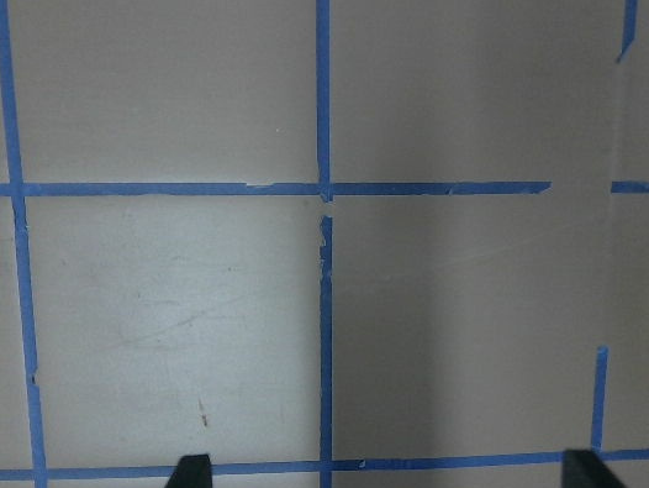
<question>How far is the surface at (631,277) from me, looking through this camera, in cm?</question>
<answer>48.2</answer>
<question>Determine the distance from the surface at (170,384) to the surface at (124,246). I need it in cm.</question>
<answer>12.1</answer>
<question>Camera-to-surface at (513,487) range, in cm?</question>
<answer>50.4</answer>
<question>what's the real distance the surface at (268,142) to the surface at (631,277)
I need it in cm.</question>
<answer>32.6</answer>
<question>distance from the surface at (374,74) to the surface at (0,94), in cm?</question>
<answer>28.6</answer>
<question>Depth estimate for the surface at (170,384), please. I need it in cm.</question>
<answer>47.9</answer>
